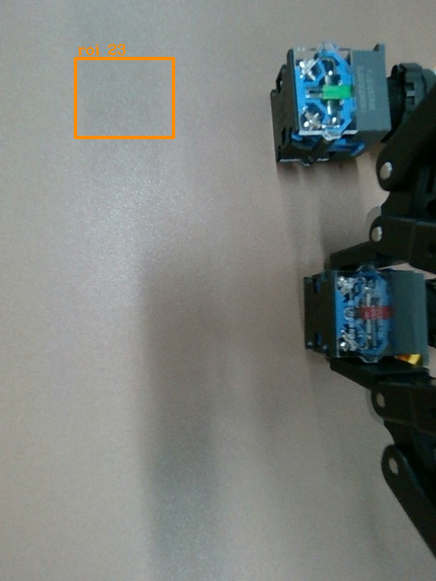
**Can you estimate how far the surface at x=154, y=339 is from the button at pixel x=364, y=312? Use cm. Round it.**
approx. 8 cm

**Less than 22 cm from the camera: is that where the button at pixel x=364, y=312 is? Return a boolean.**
true

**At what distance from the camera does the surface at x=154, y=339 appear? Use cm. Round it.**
approx. 14 cm

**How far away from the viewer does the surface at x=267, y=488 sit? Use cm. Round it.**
approx. 15 cm

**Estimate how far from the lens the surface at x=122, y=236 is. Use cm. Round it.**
approx. 14 cm

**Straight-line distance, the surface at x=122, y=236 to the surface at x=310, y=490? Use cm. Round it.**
approx. 13 cm

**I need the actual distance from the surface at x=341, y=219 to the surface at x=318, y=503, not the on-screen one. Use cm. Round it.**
approx. 13 cm

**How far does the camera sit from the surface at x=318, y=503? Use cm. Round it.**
approx. 15 cm

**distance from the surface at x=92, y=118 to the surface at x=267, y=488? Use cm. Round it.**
approx. 17 cm

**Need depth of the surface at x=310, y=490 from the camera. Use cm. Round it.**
approx. 15 cm

